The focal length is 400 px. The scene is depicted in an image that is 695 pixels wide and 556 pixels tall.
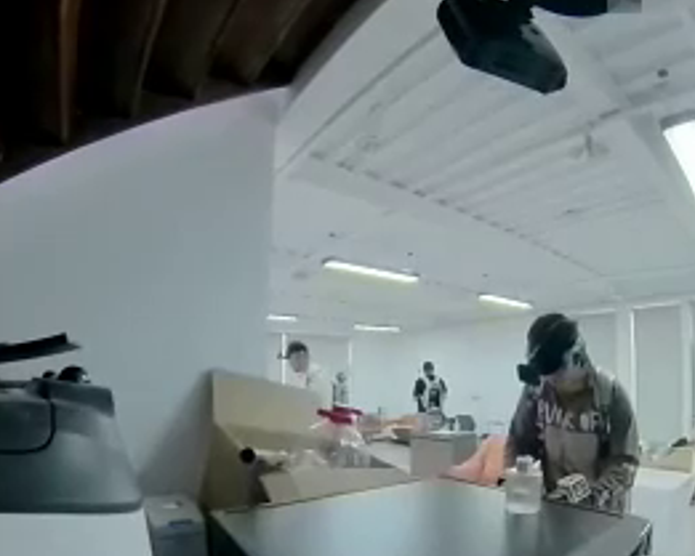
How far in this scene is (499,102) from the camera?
216.3cm

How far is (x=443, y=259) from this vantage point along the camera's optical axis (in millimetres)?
4419

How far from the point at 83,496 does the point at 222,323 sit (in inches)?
55.95

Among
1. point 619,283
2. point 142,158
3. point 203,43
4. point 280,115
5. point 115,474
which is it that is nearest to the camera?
point 115,474

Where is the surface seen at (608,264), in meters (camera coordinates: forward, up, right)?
(4.216, 0.278, 3.005)

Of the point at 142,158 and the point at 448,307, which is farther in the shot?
the point at 448,307

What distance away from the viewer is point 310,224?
3.831 m

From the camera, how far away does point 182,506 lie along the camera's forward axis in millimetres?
1077

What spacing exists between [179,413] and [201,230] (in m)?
0.754

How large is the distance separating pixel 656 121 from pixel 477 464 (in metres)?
3.171

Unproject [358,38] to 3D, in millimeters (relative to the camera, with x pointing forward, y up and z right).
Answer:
(1503, 926, 34)

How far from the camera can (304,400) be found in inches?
68.94

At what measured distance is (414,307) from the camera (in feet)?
15.671

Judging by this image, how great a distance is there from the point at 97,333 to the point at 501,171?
106.06 inches

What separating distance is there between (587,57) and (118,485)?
2.202m

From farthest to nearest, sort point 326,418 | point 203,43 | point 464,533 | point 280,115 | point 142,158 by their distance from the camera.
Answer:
1. point 280,115
2. point 142,158
3. point 203,43
4. point 326,418
5. point 464,533

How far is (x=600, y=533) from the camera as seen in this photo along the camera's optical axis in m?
0.464

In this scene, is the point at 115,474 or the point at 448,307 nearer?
the point at 115,474

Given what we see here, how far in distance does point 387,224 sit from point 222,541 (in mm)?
3425

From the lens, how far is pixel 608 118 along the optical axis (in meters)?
1.793

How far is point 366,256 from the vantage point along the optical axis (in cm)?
429.5

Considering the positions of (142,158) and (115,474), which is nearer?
(115,474)

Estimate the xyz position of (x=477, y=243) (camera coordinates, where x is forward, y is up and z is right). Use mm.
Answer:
(3981, 378, 1299)
